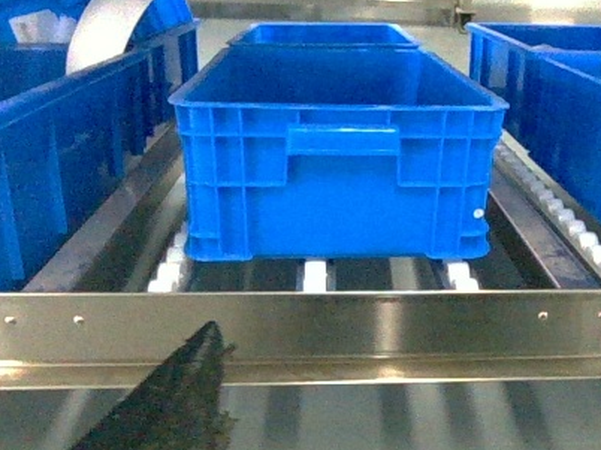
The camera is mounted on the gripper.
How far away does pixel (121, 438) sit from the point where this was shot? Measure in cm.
Maybe 7.4 centimetres.
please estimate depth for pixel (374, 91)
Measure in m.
That's 0.939 metres.
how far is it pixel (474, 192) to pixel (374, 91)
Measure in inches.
approx 16.1 inches
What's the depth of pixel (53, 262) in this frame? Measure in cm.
58.4 centimetres, roughly.
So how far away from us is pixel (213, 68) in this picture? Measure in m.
That's 0.733 metres.
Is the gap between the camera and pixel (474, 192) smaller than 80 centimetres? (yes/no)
yes
